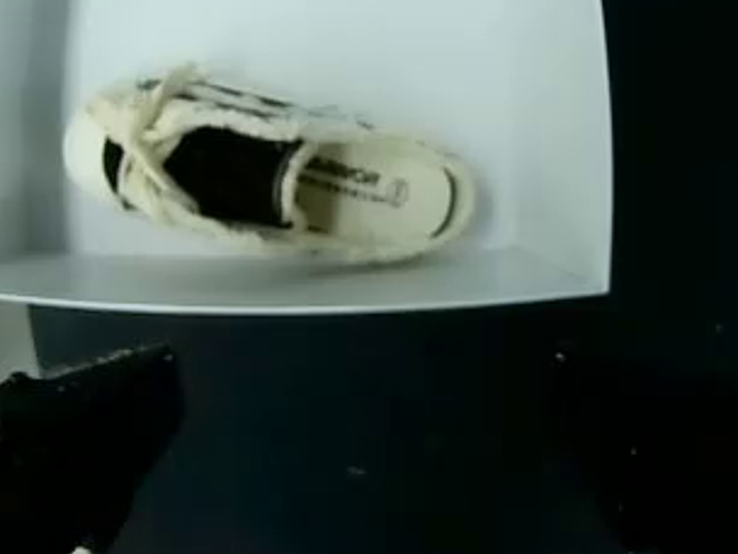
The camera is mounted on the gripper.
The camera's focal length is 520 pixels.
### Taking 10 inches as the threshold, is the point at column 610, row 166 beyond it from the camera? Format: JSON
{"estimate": false}

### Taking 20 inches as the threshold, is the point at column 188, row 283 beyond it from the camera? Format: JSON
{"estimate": false}

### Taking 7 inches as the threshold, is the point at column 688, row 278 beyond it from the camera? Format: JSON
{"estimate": true}

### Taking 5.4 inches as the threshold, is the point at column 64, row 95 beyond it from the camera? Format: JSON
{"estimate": true}

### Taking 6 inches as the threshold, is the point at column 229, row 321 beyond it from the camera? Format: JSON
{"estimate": true}

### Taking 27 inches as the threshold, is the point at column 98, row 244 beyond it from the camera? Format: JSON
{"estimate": false}

